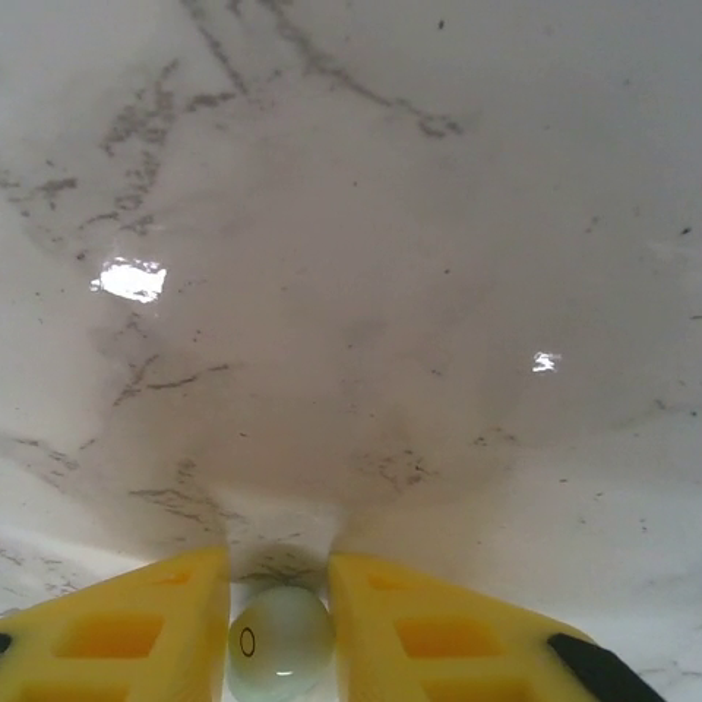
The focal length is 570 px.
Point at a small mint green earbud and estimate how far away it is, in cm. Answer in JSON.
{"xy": [281, 644], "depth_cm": 8.4}
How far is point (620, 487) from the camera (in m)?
0.07
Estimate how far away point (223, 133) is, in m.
0.06
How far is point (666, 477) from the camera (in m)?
0.07
